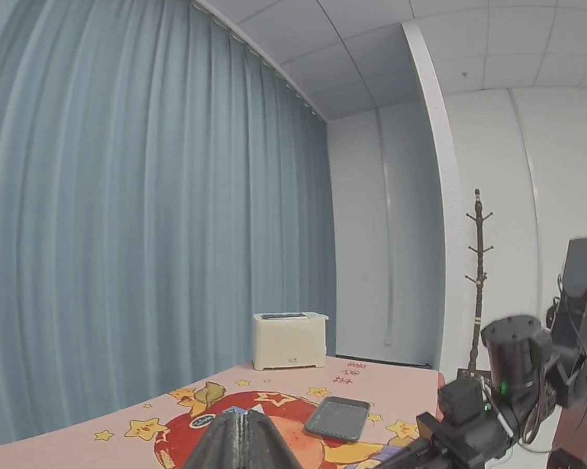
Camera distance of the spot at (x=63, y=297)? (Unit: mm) 689
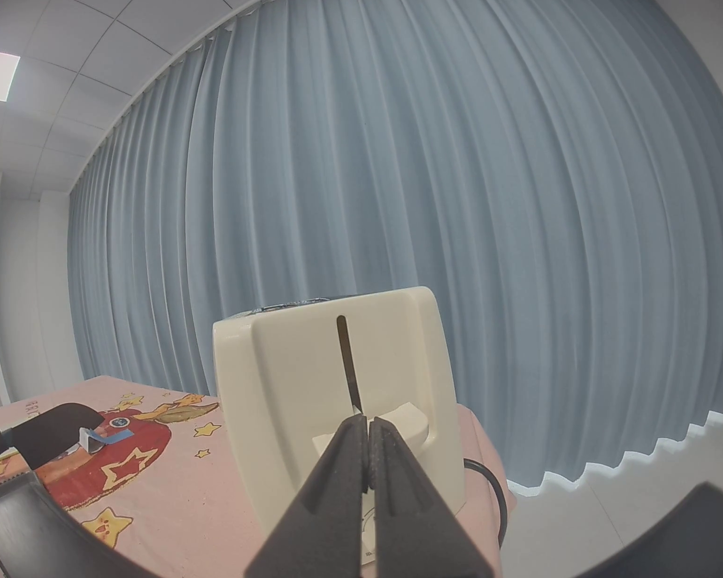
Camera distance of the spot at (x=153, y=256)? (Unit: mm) 1180
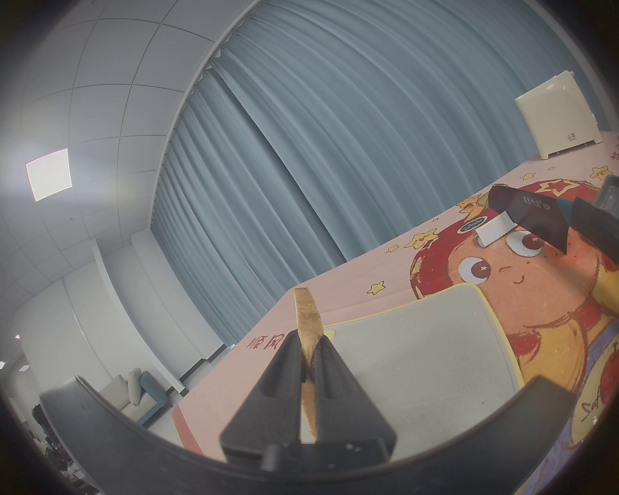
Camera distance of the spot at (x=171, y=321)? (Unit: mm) 2415
